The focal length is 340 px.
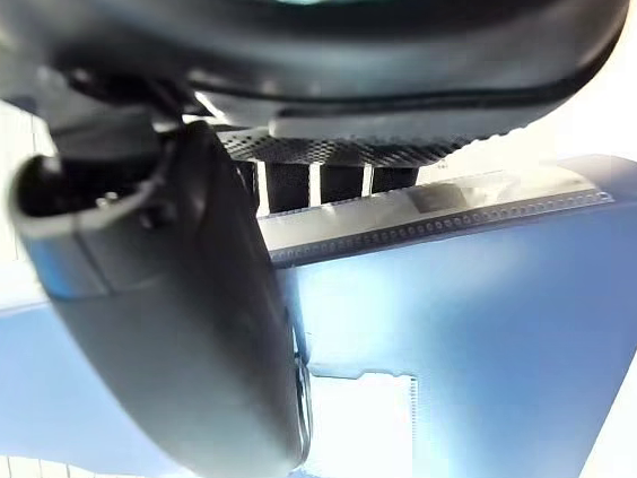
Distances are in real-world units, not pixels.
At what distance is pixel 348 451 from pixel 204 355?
0.08 meters

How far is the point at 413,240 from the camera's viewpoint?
0.272 ft

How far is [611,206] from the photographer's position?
7.8 cm

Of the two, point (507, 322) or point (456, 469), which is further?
point (456, 469)

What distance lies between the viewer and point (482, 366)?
0.10 metres

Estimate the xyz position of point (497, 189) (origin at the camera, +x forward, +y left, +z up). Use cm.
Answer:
(9.3, -4.9, 1.4)

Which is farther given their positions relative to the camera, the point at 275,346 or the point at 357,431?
the point at 357,431

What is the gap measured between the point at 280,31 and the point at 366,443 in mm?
118

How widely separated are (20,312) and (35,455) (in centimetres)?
8.4

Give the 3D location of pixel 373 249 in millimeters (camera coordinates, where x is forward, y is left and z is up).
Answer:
(83, -14, -2)

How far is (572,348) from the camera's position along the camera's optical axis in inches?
3.75

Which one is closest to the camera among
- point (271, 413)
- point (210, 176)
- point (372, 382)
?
point (210, 176)

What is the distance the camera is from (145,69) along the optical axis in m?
0.05

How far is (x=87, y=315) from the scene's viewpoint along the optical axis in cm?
5.5

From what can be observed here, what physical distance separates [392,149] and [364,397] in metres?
0.07

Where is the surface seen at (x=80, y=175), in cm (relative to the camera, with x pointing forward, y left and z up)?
(5.3, 3.6, 1.0)

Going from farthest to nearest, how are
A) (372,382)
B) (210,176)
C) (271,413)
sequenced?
(372,382)
(271,413)
(210,176)

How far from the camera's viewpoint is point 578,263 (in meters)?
0.08

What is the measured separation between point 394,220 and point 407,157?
0.058 feet

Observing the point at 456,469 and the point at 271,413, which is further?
the point at 456,469

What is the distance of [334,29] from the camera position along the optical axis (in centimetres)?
4.6

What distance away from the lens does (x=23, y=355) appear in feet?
0.35

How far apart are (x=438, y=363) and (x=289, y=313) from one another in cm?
4.6
